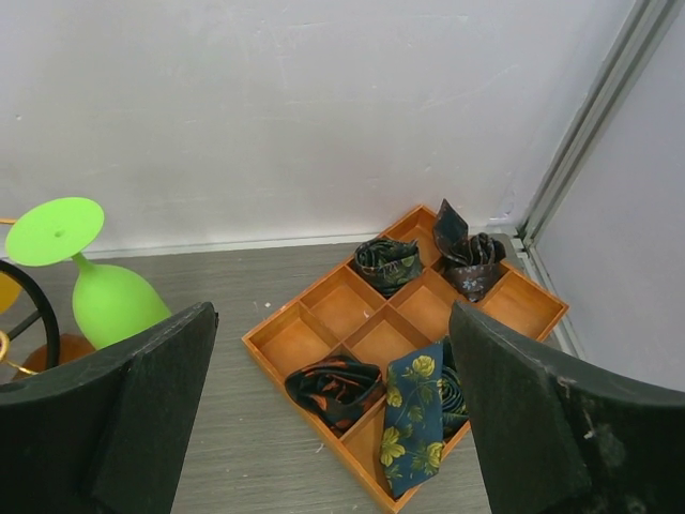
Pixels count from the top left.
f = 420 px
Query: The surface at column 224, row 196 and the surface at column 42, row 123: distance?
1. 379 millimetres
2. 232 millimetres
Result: 2.
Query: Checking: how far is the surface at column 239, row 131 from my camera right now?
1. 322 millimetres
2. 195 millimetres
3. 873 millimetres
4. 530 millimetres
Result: 4.
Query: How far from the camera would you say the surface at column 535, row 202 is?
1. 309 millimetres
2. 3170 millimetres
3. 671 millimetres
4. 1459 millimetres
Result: 3.
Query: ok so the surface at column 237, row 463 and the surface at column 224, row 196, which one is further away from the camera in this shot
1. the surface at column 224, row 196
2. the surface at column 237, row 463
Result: 1.
